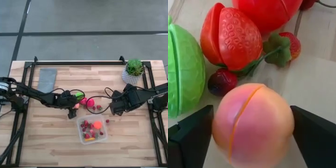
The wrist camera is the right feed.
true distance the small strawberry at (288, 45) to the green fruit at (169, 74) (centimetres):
9
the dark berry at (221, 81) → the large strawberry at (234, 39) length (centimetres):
3
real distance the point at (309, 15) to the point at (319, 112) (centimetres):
10
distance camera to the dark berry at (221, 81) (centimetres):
11
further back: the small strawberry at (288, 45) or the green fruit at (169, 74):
small strawberry
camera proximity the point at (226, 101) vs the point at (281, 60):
point at (226, 101)
